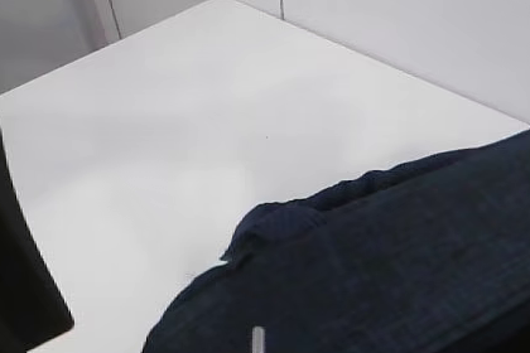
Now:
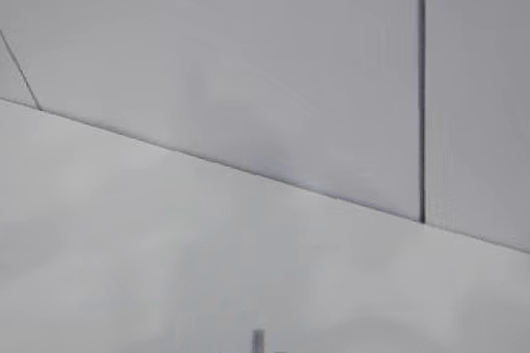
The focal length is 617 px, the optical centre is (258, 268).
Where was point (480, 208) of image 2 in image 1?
out of view
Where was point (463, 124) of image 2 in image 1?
out of view
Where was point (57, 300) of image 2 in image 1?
[317, 173]
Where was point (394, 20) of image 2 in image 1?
out of view
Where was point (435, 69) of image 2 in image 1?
out of view
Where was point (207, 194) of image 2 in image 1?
[444, 118]
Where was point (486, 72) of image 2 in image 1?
out of view
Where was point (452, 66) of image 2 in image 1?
out of view
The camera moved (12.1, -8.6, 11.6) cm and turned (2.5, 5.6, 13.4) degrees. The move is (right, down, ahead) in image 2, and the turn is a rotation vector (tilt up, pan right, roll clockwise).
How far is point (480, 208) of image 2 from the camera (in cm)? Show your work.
In image 1: out of view, so can't triangulate
Depth ≈ 37.7 cm
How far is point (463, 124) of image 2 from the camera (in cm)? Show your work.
In image 1: out of view, so can't triangulate
Depth ≈ 34.4 cm
